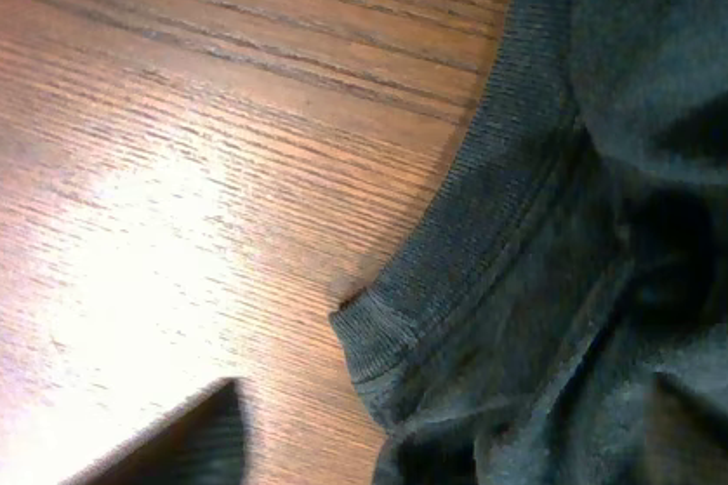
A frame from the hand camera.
required lateral move for the dark garment @ (716,214) ... right
Up or down in image to aim the fingers at the dark garment @ (716,214) ... up
the dark garment @ (716,214) depth (from camera) ... 5 in
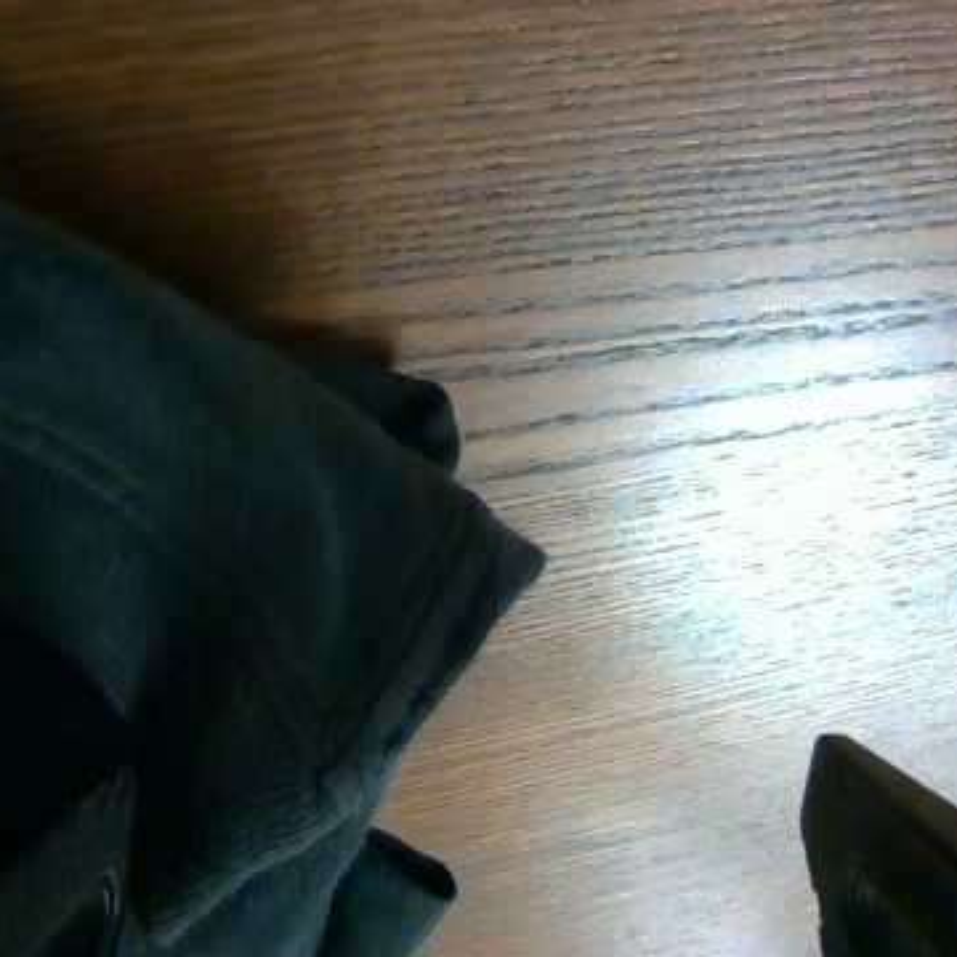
required lateral move for the dark garment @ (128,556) ... left
Up or down in image to aim the fingers at the dark garment ... up
the dark garment depth (from camera) ... 4 in
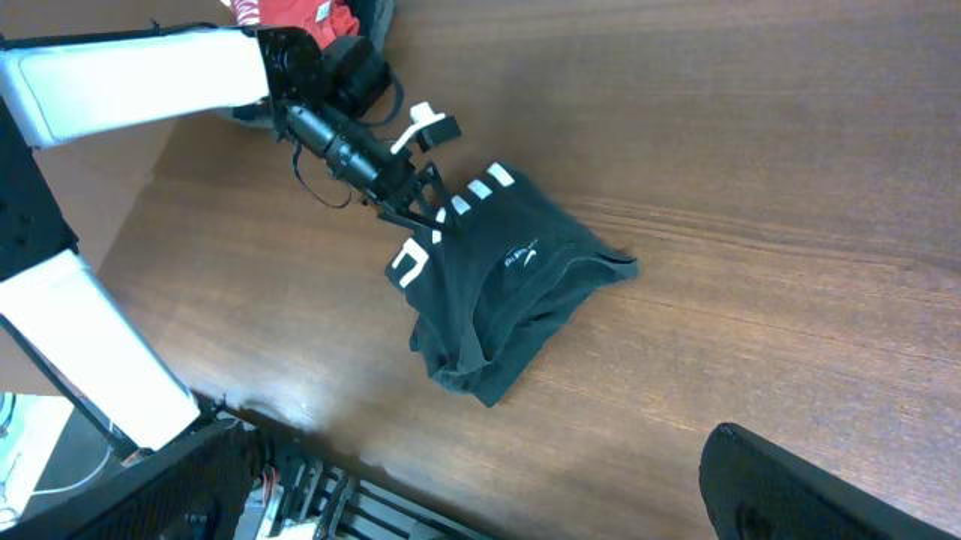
required lateral move for the dark grey-green cloth garment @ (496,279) ... right
the dark grey-green cloth garment depth (from camera) ... 20 in
